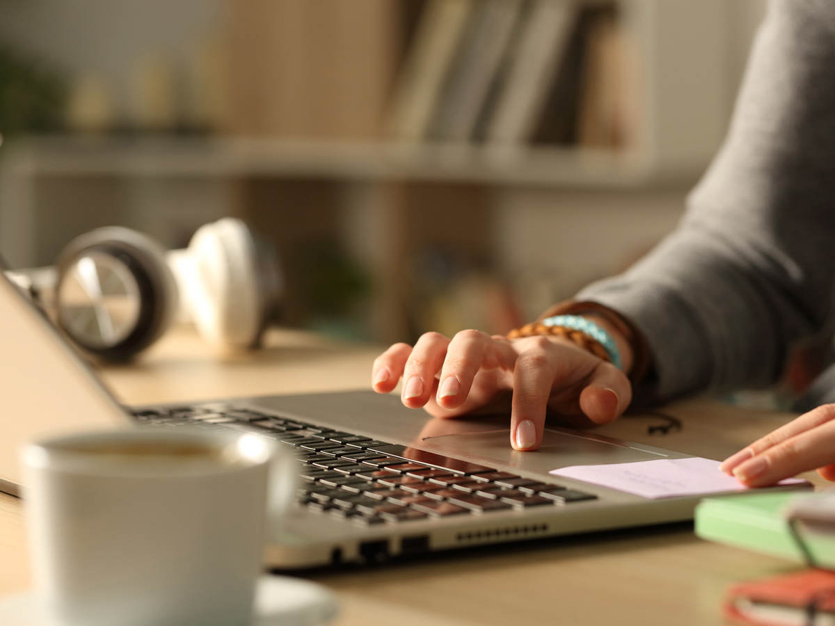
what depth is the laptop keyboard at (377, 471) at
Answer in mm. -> Around 713 millimetres.
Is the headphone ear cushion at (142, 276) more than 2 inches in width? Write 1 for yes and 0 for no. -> 1
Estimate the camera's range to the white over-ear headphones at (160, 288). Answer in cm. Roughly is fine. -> The white over-ear headphones at (160, 288) sits about 117 centimetres away.
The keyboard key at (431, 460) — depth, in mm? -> Looks like 740 millimetres.
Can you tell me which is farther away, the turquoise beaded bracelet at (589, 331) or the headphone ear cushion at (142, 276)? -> The headphone ear cushion, it's more distant.
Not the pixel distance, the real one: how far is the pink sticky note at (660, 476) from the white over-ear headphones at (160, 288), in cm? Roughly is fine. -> Around 54 centimetres, point to point.
